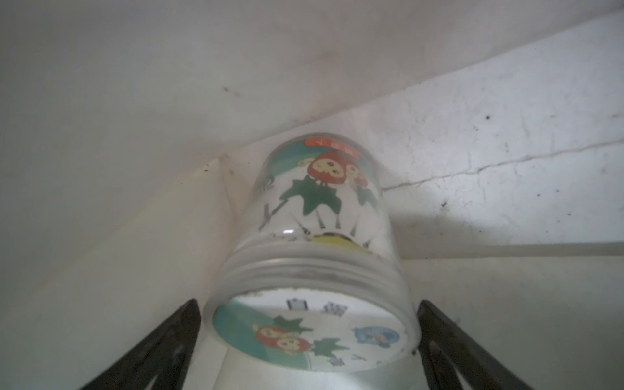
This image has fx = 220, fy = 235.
(1) Is pixel (550, 219) nearer than 8 inches to the camera or not?
Solution: yes
(2) which one is more distant pixel (486, 205) or pixel (308, 217)
Solution: pixel (486, 205)
(3) Is pixel (563, 199) more remote from the camera than pixel (295, 211)?
Solution: yes
(4) Not the pixel distance, the real one: how far is pixel (295, 211) from pixel (541, 95)? Give it in inches.
Solution: 5.3
(5) I want to know how far pixel (541, 95) is from the camera. Give it in inches.
Solution: 4.3
(6) how far away is pixel (308, 217) from pixel (546, 95)
Give it in inches.
Solution: 5.2
